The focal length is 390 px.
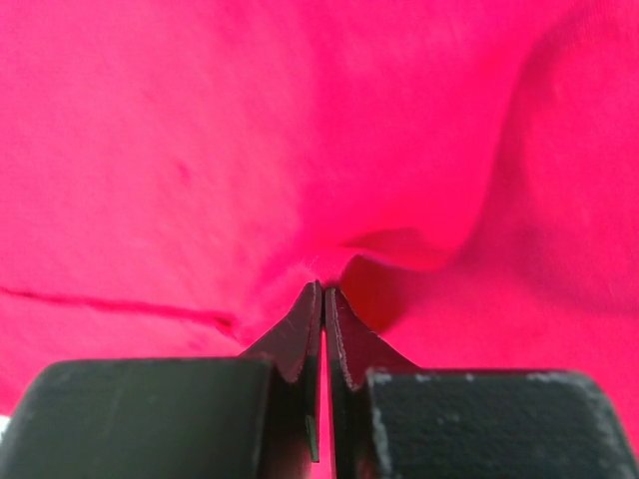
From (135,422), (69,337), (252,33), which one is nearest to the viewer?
(135,422)

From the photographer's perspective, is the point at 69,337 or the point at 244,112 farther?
the point at 69,337

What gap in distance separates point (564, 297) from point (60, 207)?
0.909 feet

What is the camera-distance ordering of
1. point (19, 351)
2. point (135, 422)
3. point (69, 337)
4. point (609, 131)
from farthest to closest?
point (19, 351) → point (69, 337) → point (609, 131) → point (135, 422)

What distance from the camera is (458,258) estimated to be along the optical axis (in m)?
0.162

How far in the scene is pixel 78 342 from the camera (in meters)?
0.280

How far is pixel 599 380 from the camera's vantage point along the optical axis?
0.155 meters

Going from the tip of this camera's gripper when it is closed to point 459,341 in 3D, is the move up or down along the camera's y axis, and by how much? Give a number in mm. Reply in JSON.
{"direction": "down", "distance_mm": 24}

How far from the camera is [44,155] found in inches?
9.12

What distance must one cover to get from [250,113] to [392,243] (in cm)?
8.5

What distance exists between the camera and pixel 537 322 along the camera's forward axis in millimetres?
157

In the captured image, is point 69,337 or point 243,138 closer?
point 243,138

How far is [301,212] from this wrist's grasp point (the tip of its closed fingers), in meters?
0.048

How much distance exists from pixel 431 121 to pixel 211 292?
0.146m

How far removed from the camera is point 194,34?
170mm

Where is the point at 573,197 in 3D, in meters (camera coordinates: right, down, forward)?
(0.088, -0.017, 0.139)

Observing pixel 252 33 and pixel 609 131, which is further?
pixel 252 33

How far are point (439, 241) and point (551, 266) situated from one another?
4.3 centimetres

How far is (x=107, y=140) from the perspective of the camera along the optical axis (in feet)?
0.686

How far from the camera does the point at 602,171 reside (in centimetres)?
13.3

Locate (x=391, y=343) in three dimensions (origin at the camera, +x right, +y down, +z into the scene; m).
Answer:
(0.030, 0.046, 0.185)

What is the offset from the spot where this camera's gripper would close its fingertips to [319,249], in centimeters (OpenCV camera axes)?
(-0.2, -1.6, 3.6)

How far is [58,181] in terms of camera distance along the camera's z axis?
0.770ft

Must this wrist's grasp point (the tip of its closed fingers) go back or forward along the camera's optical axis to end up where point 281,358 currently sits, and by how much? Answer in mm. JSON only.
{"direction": "back", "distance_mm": 70}

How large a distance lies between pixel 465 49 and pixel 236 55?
0.306 feet

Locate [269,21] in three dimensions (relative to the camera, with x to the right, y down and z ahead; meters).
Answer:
(-0.023, -0.090, 0.156)

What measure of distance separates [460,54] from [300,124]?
0.068 m
